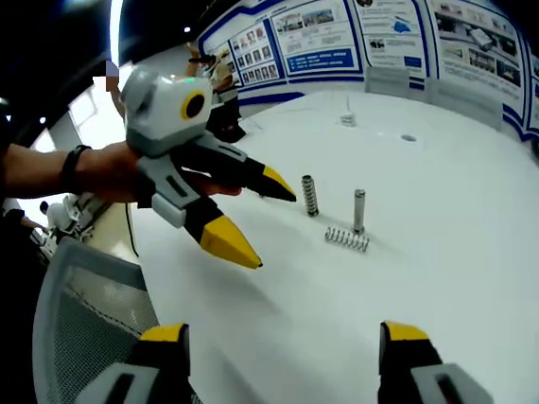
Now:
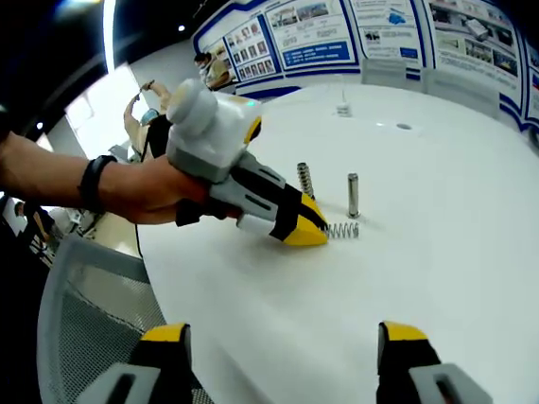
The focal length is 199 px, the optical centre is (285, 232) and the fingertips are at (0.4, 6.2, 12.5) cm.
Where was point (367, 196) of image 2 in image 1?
[373, 211]
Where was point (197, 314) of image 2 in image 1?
[195, 317]
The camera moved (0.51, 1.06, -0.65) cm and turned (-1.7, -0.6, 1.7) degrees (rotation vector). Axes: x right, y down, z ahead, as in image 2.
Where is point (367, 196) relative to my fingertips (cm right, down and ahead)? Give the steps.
Same point in image 1: (373, 211)
Lens distortion: small
Without the rotation = (373, 211) rotated by (1.7, 0.6, -1.7) degrees = (375, 202)
Disparity in x = 375 - 367 = 8 px, too small to triangulate
Depth ≈ 25.0 cm
Right of the camera ≈ 11.1 cm
Down from the camera ≈ -4.9 cm
Offset = (right, down, depth) - fingertips = (11.1, -4.9, 25.0) - (0.4, 6.2, 12.5) = (10.7, -11.1, 12.5) cm
Would the fingertips close on that exact spot? no
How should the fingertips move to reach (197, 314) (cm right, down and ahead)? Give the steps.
Same point in image 1: (195, 317)
Lens distortion: too large to triangulate
Depth ≈ 19.8 cm
Right of the camera ≈ -10.1 cm
Down from the camera ≈ 9.4 cm
Offset = (right, down, depth) - fingertips = (-10.1, 9.4, 19.8) - (0.4, 6.2, 12.5) = (-10.5, 3.2, 7.3) cm
Would the fingertips close on that exact spot? no
